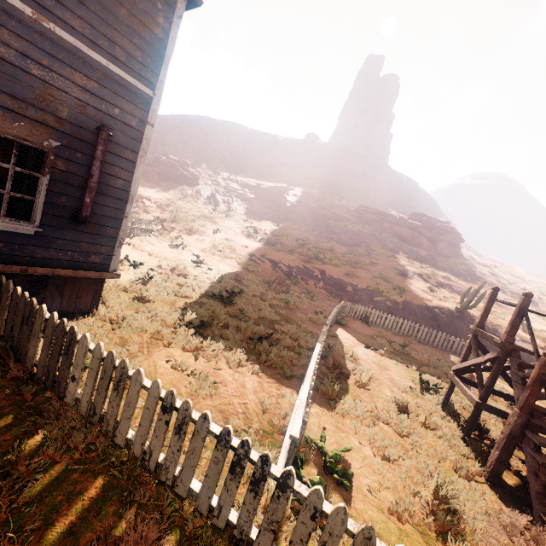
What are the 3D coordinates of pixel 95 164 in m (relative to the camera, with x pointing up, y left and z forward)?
(1.99, 3.24, 5.00)

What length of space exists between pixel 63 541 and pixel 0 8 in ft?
21.9

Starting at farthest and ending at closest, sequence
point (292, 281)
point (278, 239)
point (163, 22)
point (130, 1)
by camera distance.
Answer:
point (278, 239), point (292, 281), point (163, 22), point (130, 1)

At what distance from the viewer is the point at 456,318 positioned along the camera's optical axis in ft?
59.3

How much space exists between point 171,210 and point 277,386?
28.3m

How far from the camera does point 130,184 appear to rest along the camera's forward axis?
6.05 metres

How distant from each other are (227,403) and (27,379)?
298 cm

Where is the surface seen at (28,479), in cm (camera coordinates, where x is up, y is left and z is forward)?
(-207, 245, 274)

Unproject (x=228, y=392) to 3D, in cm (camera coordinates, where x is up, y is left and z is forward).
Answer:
(-225, 85, 515)

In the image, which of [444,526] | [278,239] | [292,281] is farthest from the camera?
[278,239]

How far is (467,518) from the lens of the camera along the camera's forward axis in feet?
12.6

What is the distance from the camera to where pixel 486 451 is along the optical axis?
19.9ft

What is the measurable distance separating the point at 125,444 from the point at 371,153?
8530cm

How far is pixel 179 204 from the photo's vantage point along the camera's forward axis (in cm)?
3350

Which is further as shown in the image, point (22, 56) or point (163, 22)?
point (163, 22)

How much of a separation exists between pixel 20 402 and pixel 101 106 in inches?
201

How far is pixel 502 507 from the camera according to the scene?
14.7 feet

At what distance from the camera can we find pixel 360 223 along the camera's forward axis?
4228cm

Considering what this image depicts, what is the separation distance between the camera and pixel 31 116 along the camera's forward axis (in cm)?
451

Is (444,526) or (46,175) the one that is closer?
(444,526)

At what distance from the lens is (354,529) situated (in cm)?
234

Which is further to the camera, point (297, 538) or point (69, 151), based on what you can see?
point (69, 151)

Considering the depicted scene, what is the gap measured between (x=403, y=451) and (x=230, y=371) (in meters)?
3.57
